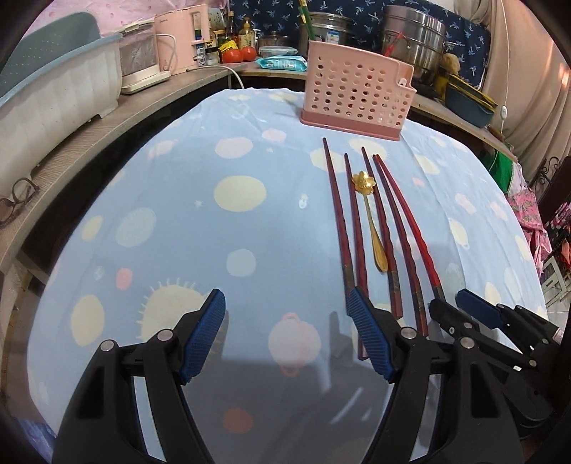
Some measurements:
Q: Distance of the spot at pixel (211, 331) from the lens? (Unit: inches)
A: 3.7 in
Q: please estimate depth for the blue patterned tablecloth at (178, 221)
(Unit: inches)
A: 7.4 in
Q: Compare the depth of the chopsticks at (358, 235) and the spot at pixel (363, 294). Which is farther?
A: The chopsticks at (358, 235)
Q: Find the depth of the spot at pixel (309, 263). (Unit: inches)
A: 6.8 in
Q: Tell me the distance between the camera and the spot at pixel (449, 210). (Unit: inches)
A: 9.0 in
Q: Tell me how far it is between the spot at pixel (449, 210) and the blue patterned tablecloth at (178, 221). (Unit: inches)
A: 12.5 in
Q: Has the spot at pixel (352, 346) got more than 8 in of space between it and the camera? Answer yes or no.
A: No
